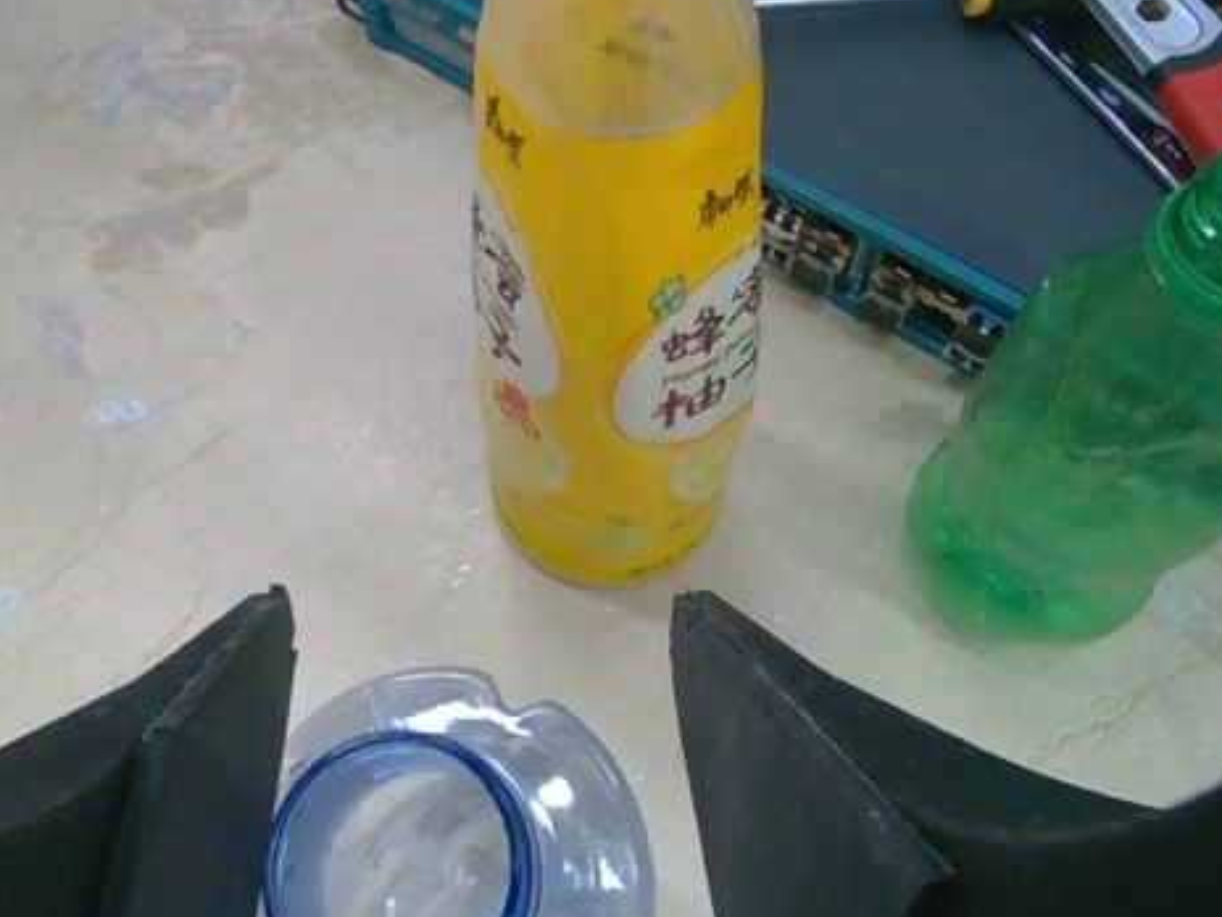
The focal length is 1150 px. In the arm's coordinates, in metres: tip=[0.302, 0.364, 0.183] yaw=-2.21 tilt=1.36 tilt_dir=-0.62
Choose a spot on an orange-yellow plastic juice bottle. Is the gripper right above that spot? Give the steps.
Orange-yellow plastic juice bottle: pixel (614, 233)
Where the gripper would land: (548, 892)
Error right in the image: about 0.023 m
Error up in the image: about 0.075 m
Image right, in the arm's axes = (cos(yaw), sin(yaw)) = (cos(-2.21), sin(-2.21)) = (-0.597, -0.803)
Image up, in the arm's axes = (-sin(yaw), cos(yaw)) = (0.803, -0.597)
Move = error right * image right + error up * image up = 0.023 * (-0.597, -0.803) + 0.075 * (0.803, -0.597) = (0.046, -0.063) m
Target = tip + move = (0.302, 0.364) + (0.046, -0.063) = (0.348, 0.301) m
Distance to move = sqrt(0.046^2 + (-0.063)^2) = 0.078 m
Lined up (within 0.02 m)? 0.078 >= 0.02, so no
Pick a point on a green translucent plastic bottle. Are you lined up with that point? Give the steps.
Green translucent plastic bottle: pixel (1115, 417)
Where the gripper would land: (548, 892)
Error right in the image: about 0.116 m
Error up in the image: about 0.060 m
Image right, in the arm's axes = (cos(yaw), sin(yaw)) = (cos(-2.21), sin(-2.21)) = (-0.597, -0.803)
Image up, in the arm's axes = (-sin(yaw), cos(yaw)) = (0.803, -0.597)
Move = error right * image right + error up * image up = 0.116 * (-0.597, -0.803) + 0.060 * (0.803, -0.597) = (-0.021, -0.129) m
Target = tip + move = (0.302, 0.364) + (-0.021, -0.129) = (0.281, 0.235) m
Distance to move = sqrt((-0.021)^2 + (-0.129)^2) = 0.131 m
Lined up (within 0.02 m)? 0.131 >= 0.02, so no
